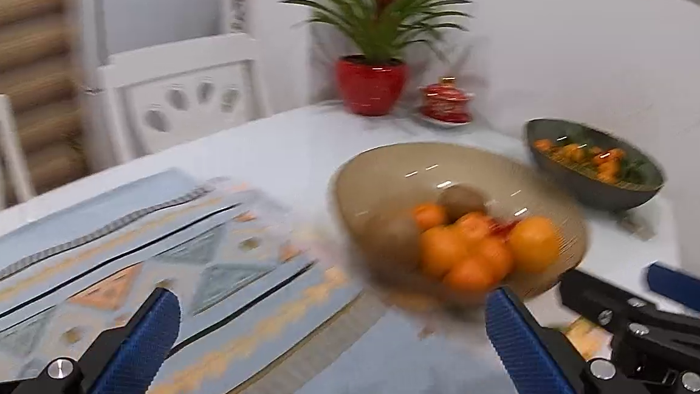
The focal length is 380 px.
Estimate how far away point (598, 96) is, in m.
0.57
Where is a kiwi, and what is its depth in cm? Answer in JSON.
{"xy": [459, 200], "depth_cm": 40.5}
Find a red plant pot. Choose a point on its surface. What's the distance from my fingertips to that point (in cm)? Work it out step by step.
Where the fingertips would meet: at (328, 284), depth ≈ 13.1 cm
Red plant pot: at (371, 91), depth ≈ 74.1 cm
Ahead = object depth - fingertip depth = 74.1 - 13.1 = 61.0 cm
Right of the fingertips ≈ 8.6 cm
Down from the fingertips ≈ -22.6 cm
Total distance = sqrt(ahead^2 + right^2 + down^2) = sqrt(61.0^2 + 8.6^2 + (-22.6)^2) = 65.6 cm
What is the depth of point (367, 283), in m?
0.33
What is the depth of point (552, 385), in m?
0.06
